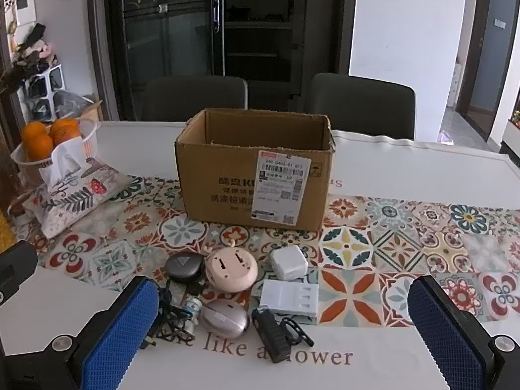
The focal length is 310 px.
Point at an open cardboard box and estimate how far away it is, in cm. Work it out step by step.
Pixel: (254, 172)
Opposite edges: (177, 162), (329, 174)
Size in pixels = √((329 - 177)² + (174 - 162)²) = 152 px
Actual size ≈ 23.3 cm
Depth = focal length × actual size / size in pixels = 310 × 23.3 / 152 = 47.5 cm
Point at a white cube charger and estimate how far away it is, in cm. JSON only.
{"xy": [287, 263], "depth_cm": 42.3}
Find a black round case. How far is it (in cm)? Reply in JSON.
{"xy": [185, 265], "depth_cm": 41.1}
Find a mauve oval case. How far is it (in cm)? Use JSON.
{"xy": [224, 318], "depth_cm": 34.4}
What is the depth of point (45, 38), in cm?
146.6
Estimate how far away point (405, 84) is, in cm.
153.4
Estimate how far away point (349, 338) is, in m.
0.36
